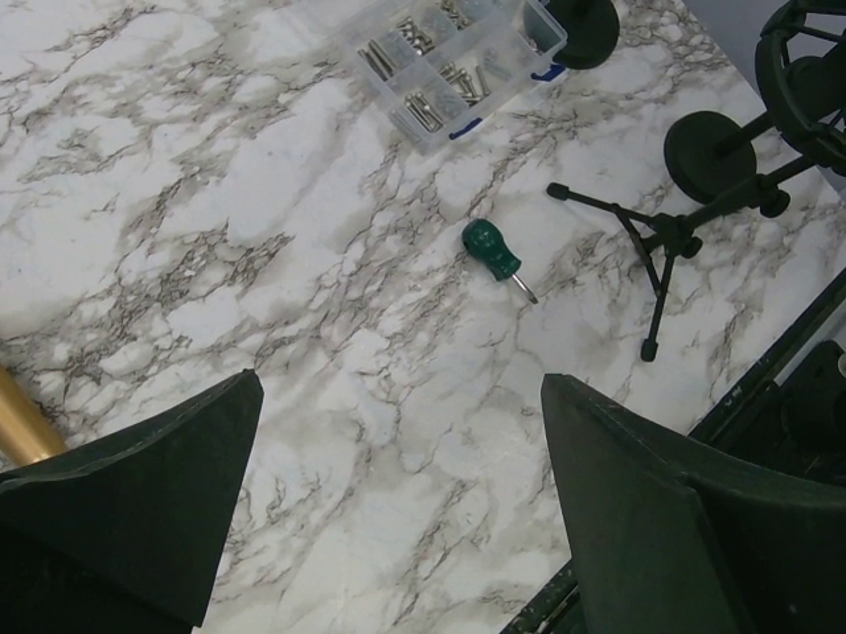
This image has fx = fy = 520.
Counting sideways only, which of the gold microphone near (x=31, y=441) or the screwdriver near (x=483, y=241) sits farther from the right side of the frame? the gold microphone
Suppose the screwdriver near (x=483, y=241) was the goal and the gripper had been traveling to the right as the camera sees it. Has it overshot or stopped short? stopped short
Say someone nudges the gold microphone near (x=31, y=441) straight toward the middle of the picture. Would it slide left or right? right
